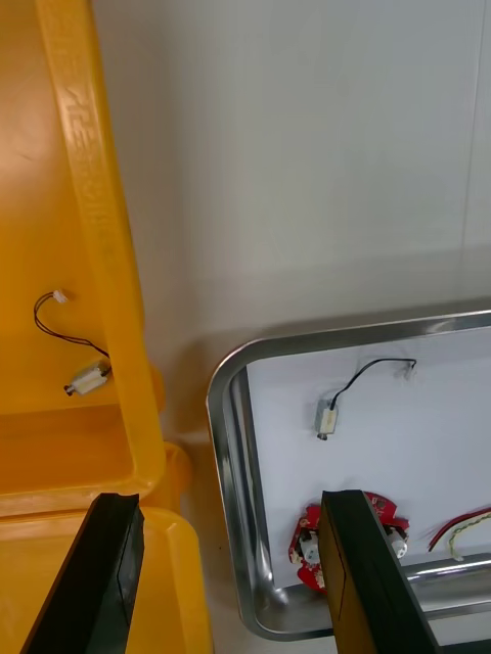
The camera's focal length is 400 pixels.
How much distance separates the camera from the spot at (289, 644) in mm? 348 millimetres
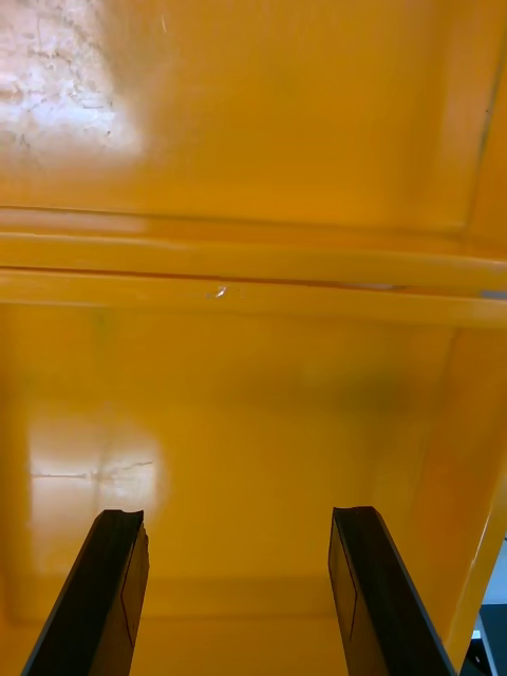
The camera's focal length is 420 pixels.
How much distance separates the camera from the spot at (71, 461) in mm? 278 millimetres
